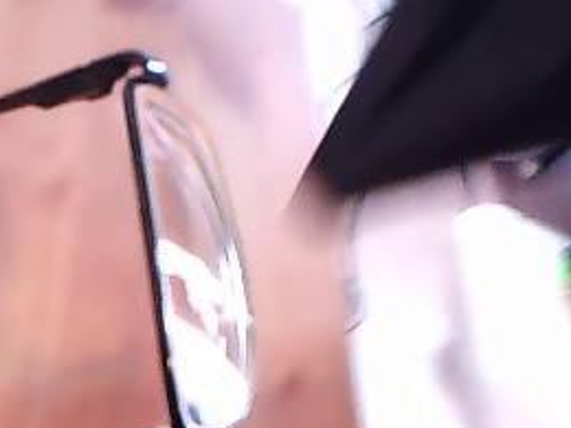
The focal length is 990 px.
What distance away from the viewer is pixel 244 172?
1.549ft

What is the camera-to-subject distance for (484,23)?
230mm

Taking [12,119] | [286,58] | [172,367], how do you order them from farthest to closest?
[286,58], [12,119], [172,367]

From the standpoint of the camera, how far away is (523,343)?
0.487 meters

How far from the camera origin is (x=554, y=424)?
456mm

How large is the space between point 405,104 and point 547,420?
0.868ft

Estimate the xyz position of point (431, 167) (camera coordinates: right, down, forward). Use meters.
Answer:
(0.034, -0.011, 0.242)

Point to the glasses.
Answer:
[196, 268]

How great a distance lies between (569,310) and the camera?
528 millimetres

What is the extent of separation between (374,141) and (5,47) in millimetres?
252

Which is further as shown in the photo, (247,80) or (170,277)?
(247,80)

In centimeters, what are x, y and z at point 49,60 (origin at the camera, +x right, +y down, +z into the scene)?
(-10.8, -7.0, 44.8)

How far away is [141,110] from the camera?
5.10 inches

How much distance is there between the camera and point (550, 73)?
0.231 m

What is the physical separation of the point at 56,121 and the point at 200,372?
1.017 feet

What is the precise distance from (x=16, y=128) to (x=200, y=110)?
11.1 cm

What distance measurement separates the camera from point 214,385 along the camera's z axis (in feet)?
0.431
